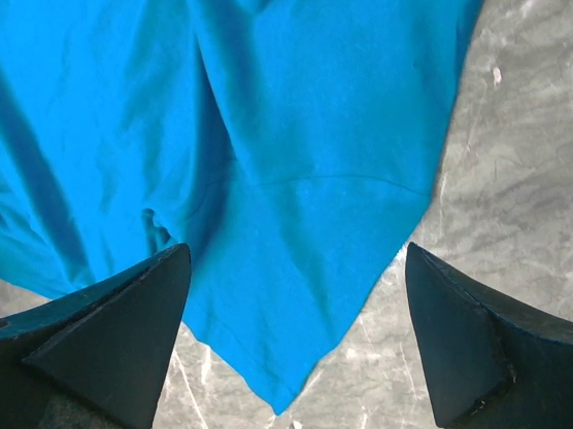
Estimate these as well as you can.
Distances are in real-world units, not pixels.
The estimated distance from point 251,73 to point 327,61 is 4.5 cm.
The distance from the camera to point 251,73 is 23.7 cm.
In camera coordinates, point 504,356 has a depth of 7.0 cm.
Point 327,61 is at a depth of 22.2 cm.
